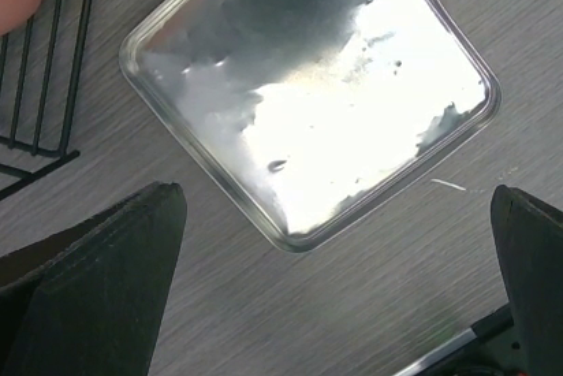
> How far away along the pointing direction is the tray located at (x=306, y=66) from the gripper fingertips (centimeters)? Round it.
17
> What left-right shift would put the TCP in line with the tray located at (x=306, y=66) (centimeters)? Round it.
left: 2
